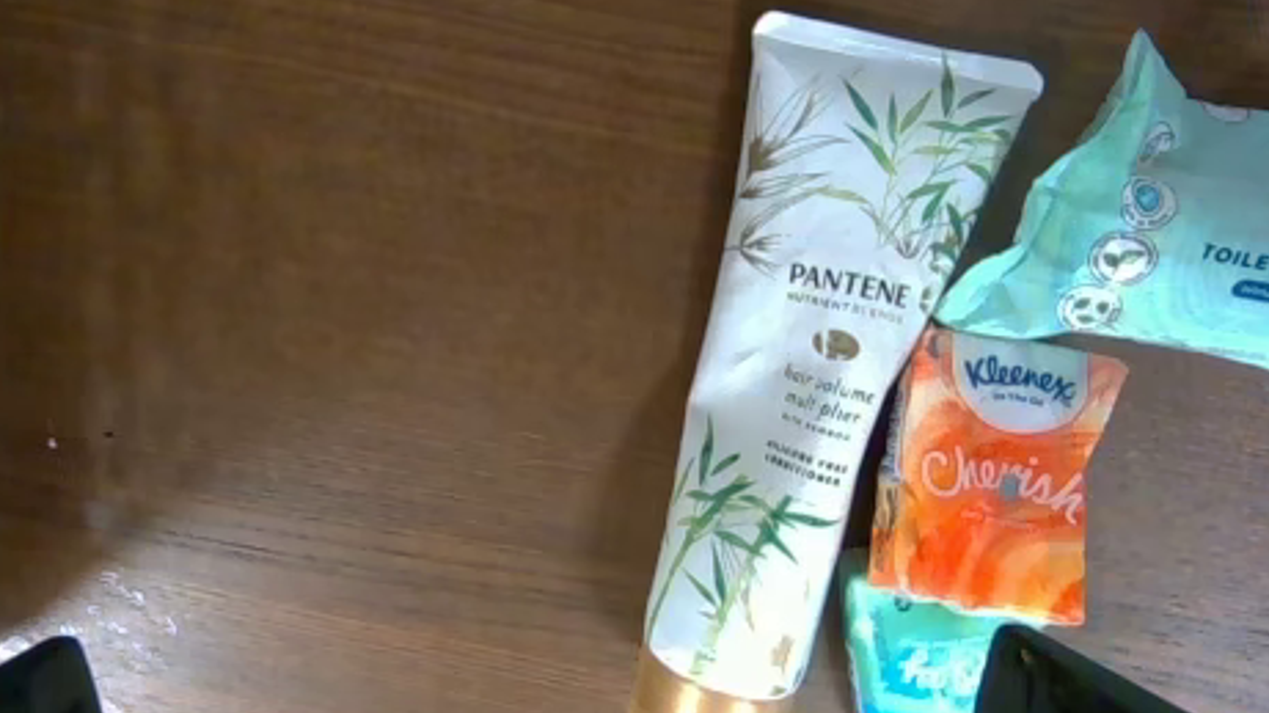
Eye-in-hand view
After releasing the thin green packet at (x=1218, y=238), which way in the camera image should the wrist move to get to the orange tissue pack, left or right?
left

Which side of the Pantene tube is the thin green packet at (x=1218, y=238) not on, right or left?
left

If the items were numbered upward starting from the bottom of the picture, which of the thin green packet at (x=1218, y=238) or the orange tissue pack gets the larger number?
the thin green packet

